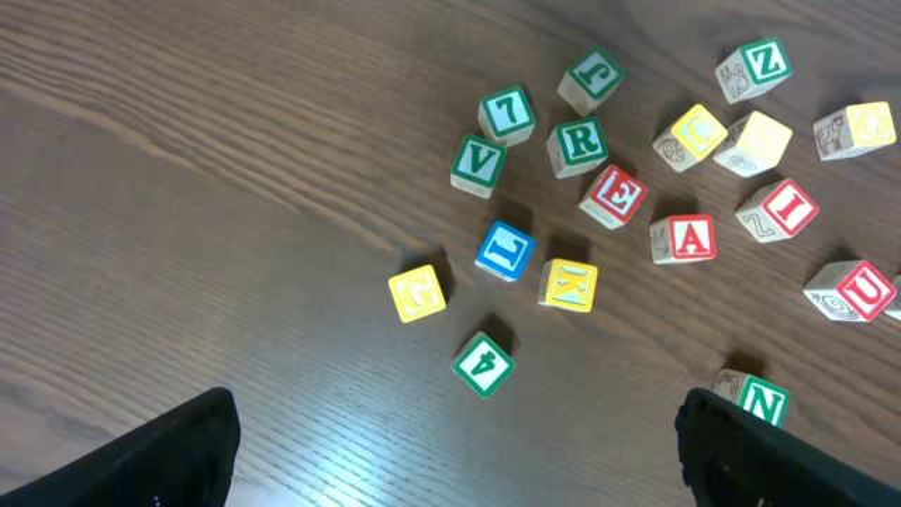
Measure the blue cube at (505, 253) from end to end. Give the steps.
True span ≈ 3.2 cm
Opposite edges: (495, 274), (517, 229)
Span in pixels = √((517 - 495)² + (274 - 229)²) = 50 px
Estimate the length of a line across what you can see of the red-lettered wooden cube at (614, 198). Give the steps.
True span ≈ 3.3 cm
Opposite edges: (592, 184), (634, 212)
Span in pixels = √((634 - 592)² + (212 - 184)²) = 50 px
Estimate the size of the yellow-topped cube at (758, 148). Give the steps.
True span ≈ 3.8 cm
Opposite edges: (727, 131), (779, 160)
Span in pixels = √((779 - 727)² + (160 - 131)²) = 60 px
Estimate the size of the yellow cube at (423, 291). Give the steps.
True span ≈ 3.0 cm
Opposite edges: (394, 301), (439, 286)
Span in pixels = √((439 - 394)² + (301 - 286)²) = 47 px
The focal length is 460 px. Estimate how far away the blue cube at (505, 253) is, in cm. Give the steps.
Depth = focal length × true span / span in pixels = 460 × 3.2 / 50 = 29.4 cm
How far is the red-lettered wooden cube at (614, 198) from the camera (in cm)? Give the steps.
Depth = focal length × true span / span in pixels = 460 × 3.3 / 50 = 30.4 cm
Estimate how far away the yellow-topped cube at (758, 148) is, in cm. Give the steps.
Depth = focal length × true span / span in pixels = 460 × 3.8 / 60 = 29.1 cm
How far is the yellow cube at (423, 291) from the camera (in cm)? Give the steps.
Depth = focal length × true span / span in pixels = 460 × 3.0 / 47 = 29.4 cm
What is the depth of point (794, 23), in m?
0.349
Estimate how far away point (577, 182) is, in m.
0.333
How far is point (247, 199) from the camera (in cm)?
33.0
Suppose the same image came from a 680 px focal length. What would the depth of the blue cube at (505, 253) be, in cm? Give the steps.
Depth = focal length × true span / span in pixels = 680 × 3.2 / 50 = 43.5 cm
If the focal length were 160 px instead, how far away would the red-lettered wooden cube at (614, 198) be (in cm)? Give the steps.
Depth = focal length × true span / span in pixels = 160 × 3.3 / 50 = 10.6 cm
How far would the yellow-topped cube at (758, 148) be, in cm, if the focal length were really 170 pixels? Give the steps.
Depth = focal length × true span / span in pixels = 170 × 3.8 / 60 = 10.8 cm
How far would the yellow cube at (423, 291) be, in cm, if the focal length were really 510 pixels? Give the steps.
Depth = focal length × true span / span in pixels = 510 × 3.0 / 47 = 32.6 cm
